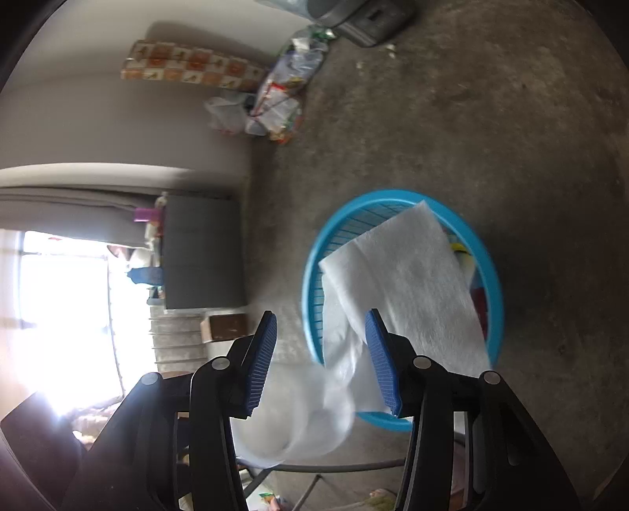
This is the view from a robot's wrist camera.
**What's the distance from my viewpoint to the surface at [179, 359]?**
201.6 centimetres

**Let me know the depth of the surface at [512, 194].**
28.5 centimetres

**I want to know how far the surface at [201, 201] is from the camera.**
111.2 centimetres

